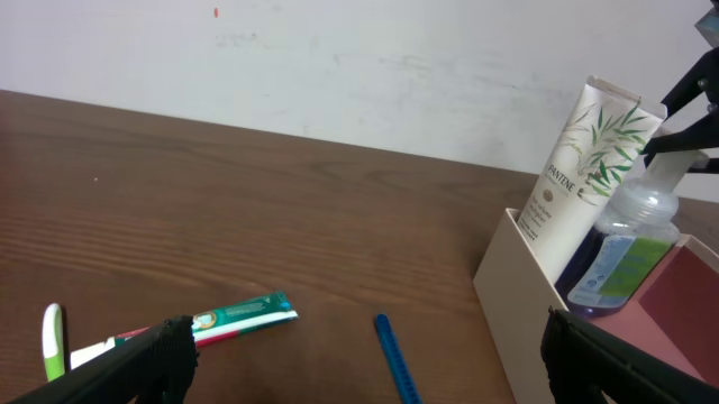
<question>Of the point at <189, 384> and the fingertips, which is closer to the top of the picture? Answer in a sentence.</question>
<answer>The fingertips are nearer the top of the picture than the point at <189, 384>.</answer>
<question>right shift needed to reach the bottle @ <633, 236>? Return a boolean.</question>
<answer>true</answer>
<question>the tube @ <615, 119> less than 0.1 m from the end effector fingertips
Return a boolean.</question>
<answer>false</answer>
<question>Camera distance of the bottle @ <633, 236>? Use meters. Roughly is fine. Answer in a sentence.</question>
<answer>The bottle @ <633, 236> sits about 0.27 m away.</answer>
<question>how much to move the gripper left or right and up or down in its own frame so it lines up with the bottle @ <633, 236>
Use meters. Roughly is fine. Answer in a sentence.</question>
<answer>Shift 0.20 m to the right and 0.07 m down.</answer>
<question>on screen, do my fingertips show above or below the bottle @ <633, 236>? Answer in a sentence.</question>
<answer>The fingertips appear below the bottle @ <633, 236> in the 2D image.</answer>
